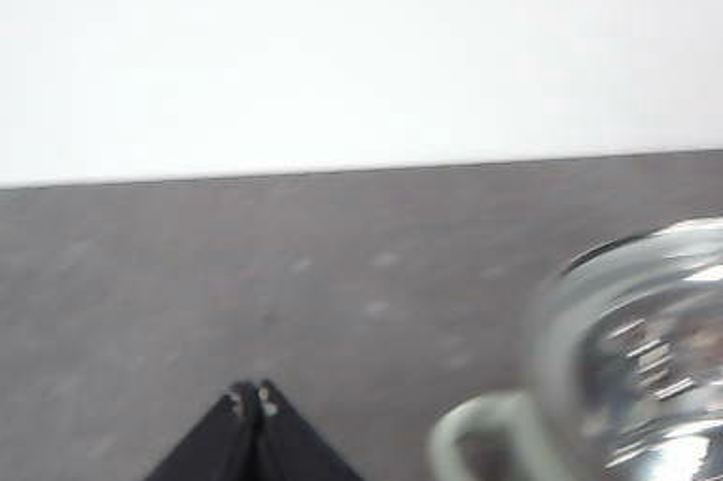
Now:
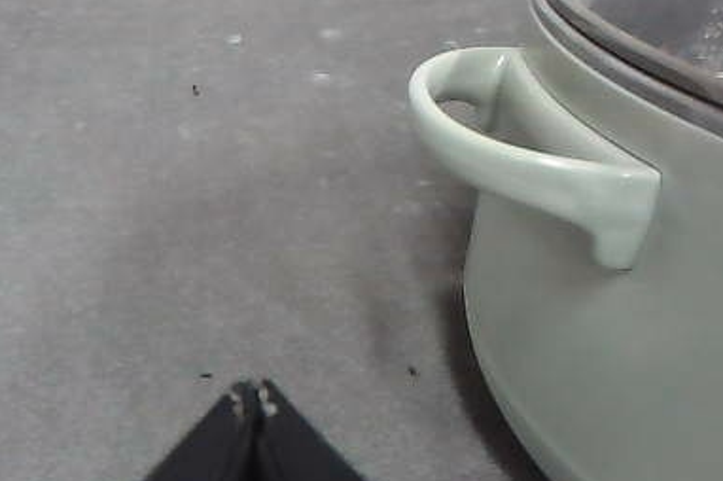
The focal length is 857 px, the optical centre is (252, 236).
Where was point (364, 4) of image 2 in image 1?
[417, 228]
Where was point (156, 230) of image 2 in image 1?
hidden
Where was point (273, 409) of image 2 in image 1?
on the gripper
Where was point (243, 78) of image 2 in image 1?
[310, 308]
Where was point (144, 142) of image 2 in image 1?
[226, 376]
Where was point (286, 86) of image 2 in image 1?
[347, 316]
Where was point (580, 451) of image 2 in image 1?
out of view
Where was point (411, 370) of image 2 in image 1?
out of view
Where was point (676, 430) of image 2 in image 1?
out of view
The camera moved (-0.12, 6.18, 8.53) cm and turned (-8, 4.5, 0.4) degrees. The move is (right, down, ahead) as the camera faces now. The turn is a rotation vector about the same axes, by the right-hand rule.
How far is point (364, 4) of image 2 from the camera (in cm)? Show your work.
Match in image 1: (417, 228)
Lens distortion: small
With the camera's turn undone = (417, 228) rotated by (8, -4.5, -0.4) degrees = (349, 107)
Disparity in y = 107 - 4 = 103 px
Pixels from centre = 107 - 236 = -129 px
Depth = (focal length * move down - pixels from centre * move ahead) / disparity = (857 * 6.18 - (-129) * 8.53) / 103 = (5296.26 - (-1100.37)) / 103 = 6396.63 / 103 = 62.1 cm
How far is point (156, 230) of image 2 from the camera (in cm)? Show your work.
Match in image 1: hidden, so can't triangulate
Estimated depth: about 38.5 cm
